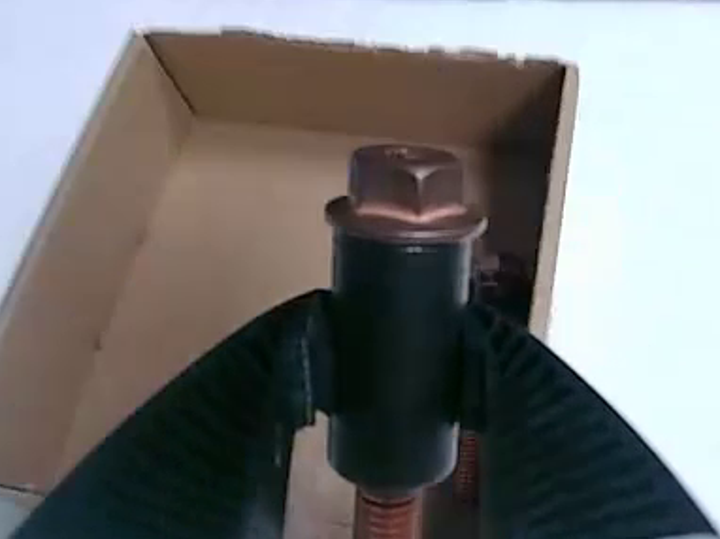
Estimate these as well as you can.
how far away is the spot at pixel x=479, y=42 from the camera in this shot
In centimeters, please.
33.2 centimeters
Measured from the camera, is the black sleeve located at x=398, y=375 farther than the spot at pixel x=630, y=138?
No
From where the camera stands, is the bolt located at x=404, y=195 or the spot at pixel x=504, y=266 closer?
The bolt located at x=404, y=195
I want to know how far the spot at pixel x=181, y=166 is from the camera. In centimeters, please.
32.4 centimeters
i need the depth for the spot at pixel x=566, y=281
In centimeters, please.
28.0 centimeters
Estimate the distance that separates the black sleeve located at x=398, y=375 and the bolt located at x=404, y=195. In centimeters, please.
2.8 centimeters
